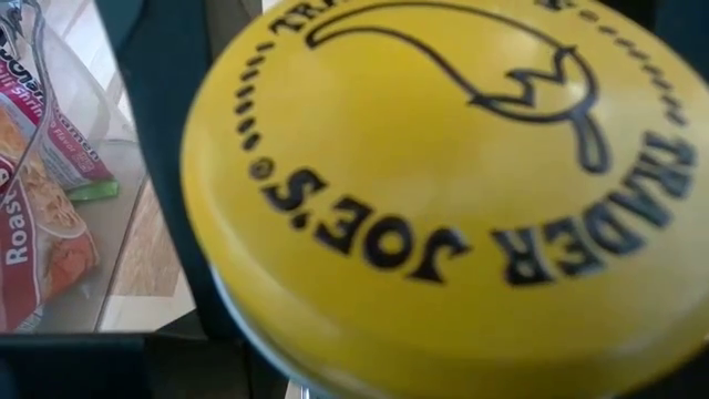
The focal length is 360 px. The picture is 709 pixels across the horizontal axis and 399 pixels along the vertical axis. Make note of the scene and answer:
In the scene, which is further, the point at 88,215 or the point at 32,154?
the point at 88,215

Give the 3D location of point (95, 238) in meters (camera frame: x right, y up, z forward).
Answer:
(-0.171, -0.024, 0.236)

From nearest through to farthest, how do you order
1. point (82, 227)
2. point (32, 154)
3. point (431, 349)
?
point (431, 349) → point (32, 154) → point (82, 227)

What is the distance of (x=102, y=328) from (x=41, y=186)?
9.0 cm

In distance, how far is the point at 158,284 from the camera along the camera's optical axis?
0.720ft

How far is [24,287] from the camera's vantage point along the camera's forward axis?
0.163 m

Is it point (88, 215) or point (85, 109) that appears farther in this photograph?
point (85, 109)

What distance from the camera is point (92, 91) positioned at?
285 millimetres

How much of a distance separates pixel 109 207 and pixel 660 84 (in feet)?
0.953

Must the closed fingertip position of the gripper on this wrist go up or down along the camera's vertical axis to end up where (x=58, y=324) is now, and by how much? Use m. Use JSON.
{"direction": "down", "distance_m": 0.054}

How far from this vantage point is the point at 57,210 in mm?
181

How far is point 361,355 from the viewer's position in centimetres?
2.7

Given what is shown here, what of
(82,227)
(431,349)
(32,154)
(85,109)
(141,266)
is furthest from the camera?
(85,109)

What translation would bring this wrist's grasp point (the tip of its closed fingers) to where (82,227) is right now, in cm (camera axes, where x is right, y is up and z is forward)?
(-16.2, 0.4, 9.0)

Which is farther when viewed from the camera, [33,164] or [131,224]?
[131,224]

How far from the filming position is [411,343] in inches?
1.02

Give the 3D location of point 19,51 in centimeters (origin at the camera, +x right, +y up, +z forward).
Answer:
(-19.1, 8.6, 20.5)

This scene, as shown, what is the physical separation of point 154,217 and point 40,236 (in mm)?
73

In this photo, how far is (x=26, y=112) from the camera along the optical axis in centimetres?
20.7

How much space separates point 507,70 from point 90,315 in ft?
0.857

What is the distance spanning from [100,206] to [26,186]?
88 mm

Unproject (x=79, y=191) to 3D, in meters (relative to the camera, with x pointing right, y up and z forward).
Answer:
(-0.187, 0.008, 0.242)

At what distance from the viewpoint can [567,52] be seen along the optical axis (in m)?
0.034

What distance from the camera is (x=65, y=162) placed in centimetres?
22.8

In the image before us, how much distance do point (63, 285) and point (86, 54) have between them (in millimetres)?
237

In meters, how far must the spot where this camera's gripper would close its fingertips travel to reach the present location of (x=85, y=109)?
0.288

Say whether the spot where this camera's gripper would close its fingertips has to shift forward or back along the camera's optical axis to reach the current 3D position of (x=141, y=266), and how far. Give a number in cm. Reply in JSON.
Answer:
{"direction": "forward", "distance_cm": 11.6}
